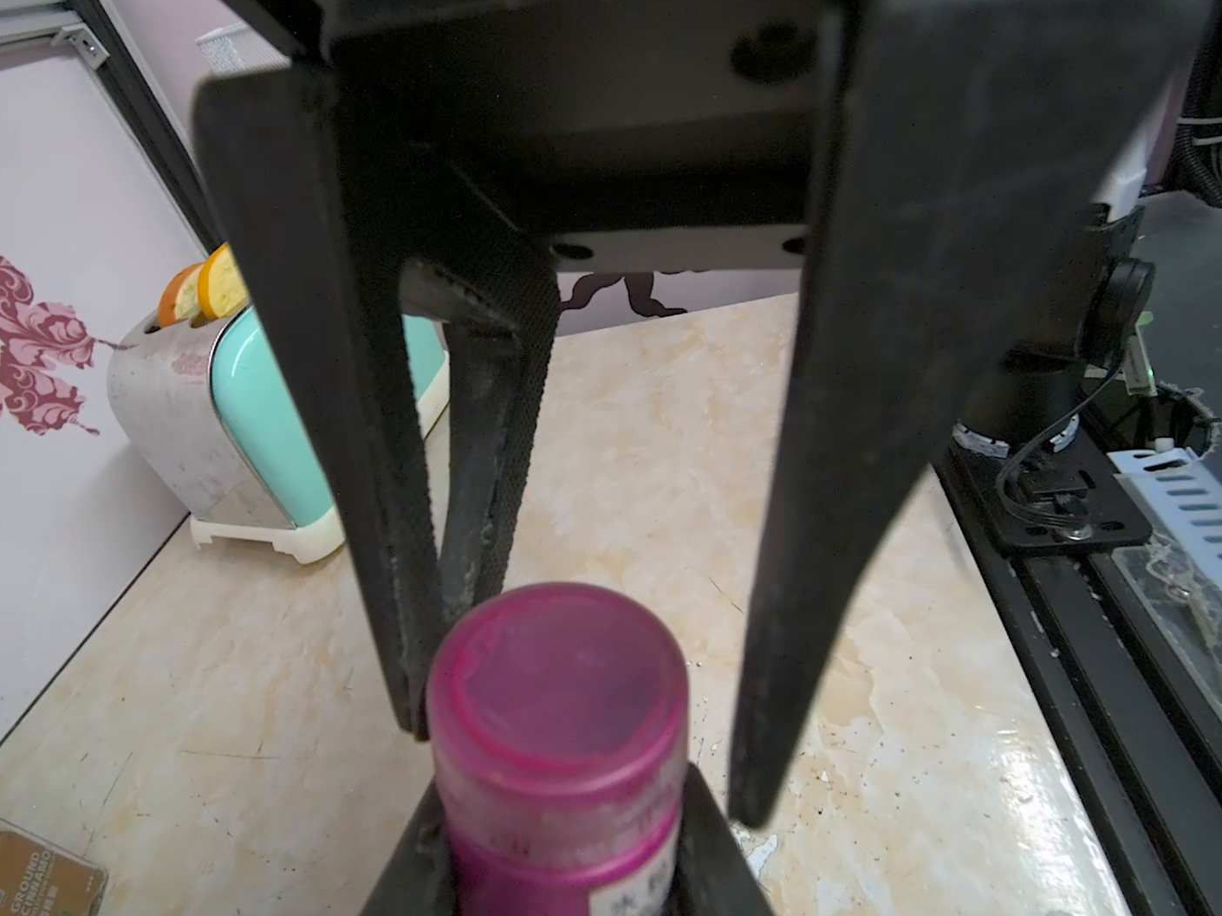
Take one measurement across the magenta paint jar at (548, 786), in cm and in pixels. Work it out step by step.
True size ≈ 3.0 cm
Edge pixels: (435, 786), (683, 786)
Size in pixels = 683 - 435 = 248 px
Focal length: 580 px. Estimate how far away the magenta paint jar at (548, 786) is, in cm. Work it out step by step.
Distance = focal length · true size / size in pixels = 580 · 3.0 / 248 = 7.0 cm
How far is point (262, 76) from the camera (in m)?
0.062
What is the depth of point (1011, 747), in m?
0.269
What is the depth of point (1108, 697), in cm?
27.5
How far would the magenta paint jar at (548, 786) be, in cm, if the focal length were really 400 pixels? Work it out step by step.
Distance = focal length · true size / size in pixels = 400 · 3.0 / 248 = 4.8 cm
